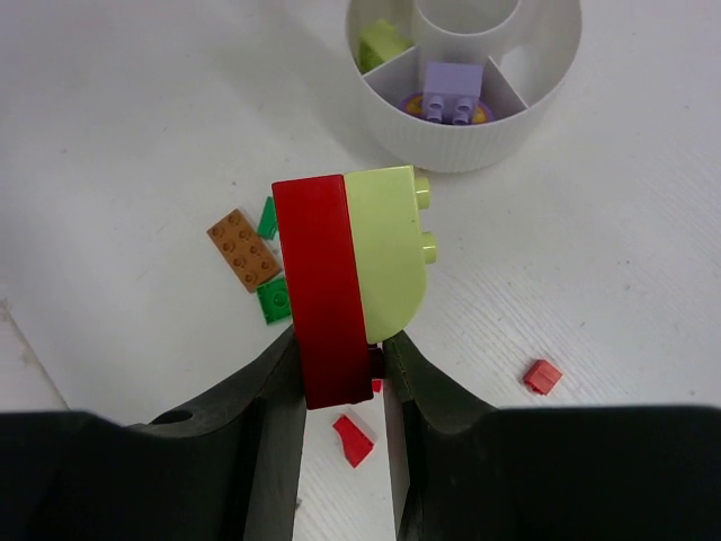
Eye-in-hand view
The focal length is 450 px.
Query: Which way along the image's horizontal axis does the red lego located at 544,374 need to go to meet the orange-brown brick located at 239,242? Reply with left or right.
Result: Left
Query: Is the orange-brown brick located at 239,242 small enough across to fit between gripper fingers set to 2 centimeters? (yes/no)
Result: No
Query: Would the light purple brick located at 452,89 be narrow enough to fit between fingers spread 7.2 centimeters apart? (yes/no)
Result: Yes
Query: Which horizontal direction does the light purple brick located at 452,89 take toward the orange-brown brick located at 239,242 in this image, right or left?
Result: Left
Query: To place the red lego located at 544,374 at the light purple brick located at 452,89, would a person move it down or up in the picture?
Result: Up
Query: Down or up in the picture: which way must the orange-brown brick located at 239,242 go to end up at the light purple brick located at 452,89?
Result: Up
